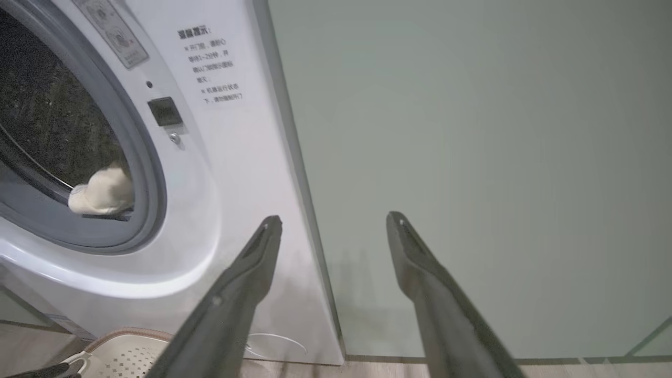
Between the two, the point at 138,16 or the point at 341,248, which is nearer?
the point at 138,16

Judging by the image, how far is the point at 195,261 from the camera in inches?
12.82

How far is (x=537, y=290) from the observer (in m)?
0.27

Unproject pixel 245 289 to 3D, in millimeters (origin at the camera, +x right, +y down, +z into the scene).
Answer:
(-25, 29, 72)

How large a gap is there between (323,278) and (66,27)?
12.49 inches

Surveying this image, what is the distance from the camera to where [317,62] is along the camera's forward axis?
161 mm

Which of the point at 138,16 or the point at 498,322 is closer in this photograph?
the point at 138,16

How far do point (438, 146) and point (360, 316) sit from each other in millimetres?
248

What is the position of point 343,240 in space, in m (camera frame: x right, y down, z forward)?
(0.009, 0.052, 0.253)

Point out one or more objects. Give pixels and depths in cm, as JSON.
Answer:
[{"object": "pale green cabinet", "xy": [472, 158], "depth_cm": 19.0}]

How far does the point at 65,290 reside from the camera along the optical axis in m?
0.39

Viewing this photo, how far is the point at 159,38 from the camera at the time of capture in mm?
160

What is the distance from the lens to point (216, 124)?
0.632 feet

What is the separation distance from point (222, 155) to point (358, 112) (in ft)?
0.38

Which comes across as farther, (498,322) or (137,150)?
(498,322)

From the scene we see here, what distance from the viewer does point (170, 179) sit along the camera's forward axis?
0.26 meters

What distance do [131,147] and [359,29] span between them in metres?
0.23

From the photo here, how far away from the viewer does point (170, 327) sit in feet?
1.36
